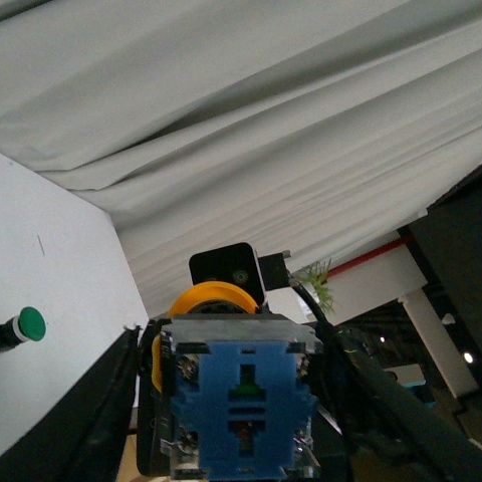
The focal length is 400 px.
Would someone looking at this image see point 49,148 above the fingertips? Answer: Yes.
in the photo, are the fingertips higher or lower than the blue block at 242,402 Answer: Higher.
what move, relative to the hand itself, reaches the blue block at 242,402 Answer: 0.2 centimetres to the right, then 0.5 centimetres down, then 1.8 centimetres back.
